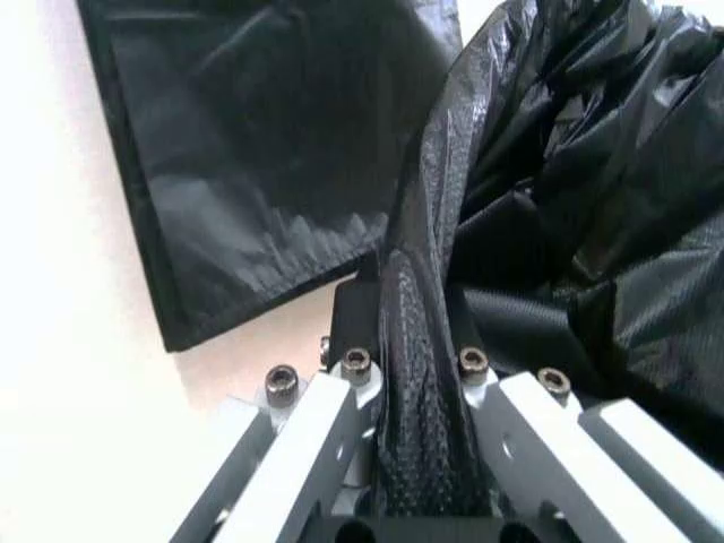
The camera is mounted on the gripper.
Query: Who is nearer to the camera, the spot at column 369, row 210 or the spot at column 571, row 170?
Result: The spot at column 571, row 170
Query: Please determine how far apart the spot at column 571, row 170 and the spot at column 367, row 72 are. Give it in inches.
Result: Approx. 7.3 inches
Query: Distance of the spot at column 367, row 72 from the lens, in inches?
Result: Approx. 11.9 inches
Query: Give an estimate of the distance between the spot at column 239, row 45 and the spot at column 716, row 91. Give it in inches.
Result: Approx. 10.2 inches
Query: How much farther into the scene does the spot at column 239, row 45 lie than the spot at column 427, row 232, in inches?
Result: Approx. 5.7 inches
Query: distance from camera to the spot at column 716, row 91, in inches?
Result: Approx. 5.9 inches
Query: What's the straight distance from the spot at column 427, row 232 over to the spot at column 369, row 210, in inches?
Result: Approx. 8.8 inches
